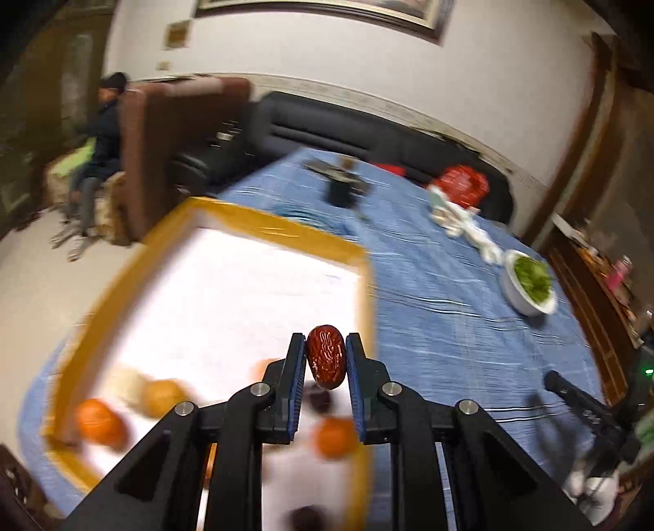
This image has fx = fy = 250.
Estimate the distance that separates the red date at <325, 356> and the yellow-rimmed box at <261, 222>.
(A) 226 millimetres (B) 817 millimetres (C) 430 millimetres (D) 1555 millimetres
(A)
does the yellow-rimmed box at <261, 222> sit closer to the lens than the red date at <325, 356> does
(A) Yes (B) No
(B)
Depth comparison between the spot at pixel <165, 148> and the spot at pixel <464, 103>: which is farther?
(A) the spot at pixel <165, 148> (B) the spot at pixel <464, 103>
(B)
